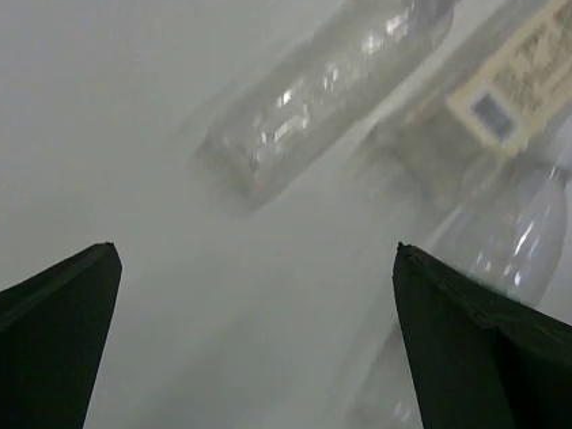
The cream-labelled bottle at (556, 57) appears at a camera distance of 308 millimeters.
In camera coordinates, the point at (484, 368) has a depth of 88 millimeters.
The range from the camera to the point at (231, 412) is 391 millimeters.
The camera depth at the point at (474, 344) is 92 millimeters.
Of the point at (457, 99) and the point at (310, 75), the shallower in depth is the point at (457, 99).
The distance from the camera to the point at (362, 357) is 393 millimeters.
Along the camera's viewing axis, the unlabelled bottle at (333, 88) is 379 millimeters out.
